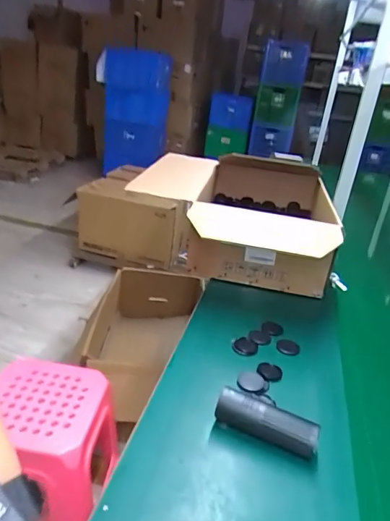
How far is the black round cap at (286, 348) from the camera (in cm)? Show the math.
Opposite edges: (276, 345), (300, 349)
True size: about 5.4 cm
Size in the image = sqrt((300 - 276)^2 + (349 - 345)^2) = 24 px
Focal length: about 410 px
Distance = focal length * true size / size in the image = 410 * 5.4 / 24 = 92.2 cm
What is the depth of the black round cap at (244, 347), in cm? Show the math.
Opposite edges: (231, 346), (258, 346)
True size: about 5.7 cm
Size in the image = 258 - 231 = 27 px
Distance = focal length * true size / size in the image = 410 * 5.7 / 27 = 86.6 cm
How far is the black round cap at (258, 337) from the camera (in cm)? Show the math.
Opposite edges: (249, 332), (270, 343)
True size: about 5.3 cm
Size in the image = sqrt((270 - 249)^2 + (343 - 332)^2) = 24 px
Distance = focal length * true size / size in the image = 410 * 5.3 / 24 = 90.5 cm
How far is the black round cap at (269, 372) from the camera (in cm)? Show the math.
Opposite edges: (257, 372), (282, 372)
True size: about 5.1 cm
Size in the image = 282 - 257 = 25 px
Distance = focal length * true size / size in the image = 410 * 5.1 / 25 = 83.6 cm
